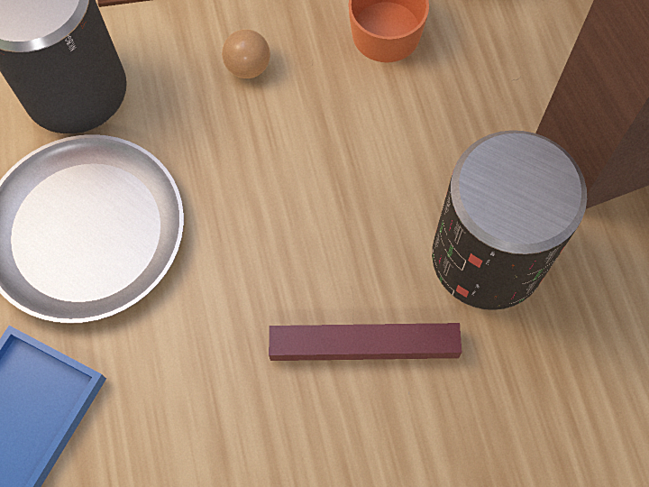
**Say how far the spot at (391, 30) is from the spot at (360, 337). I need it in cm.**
23.4

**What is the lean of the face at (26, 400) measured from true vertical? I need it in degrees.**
90

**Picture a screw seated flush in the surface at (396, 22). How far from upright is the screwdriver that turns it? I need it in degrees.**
0

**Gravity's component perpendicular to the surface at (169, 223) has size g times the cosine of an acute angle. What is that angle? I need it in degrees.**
24

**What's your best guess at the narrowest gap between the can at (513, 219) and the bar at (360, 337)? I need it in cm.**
1.6

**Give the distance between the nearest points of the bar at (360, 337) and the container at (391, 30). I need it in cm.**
19.7

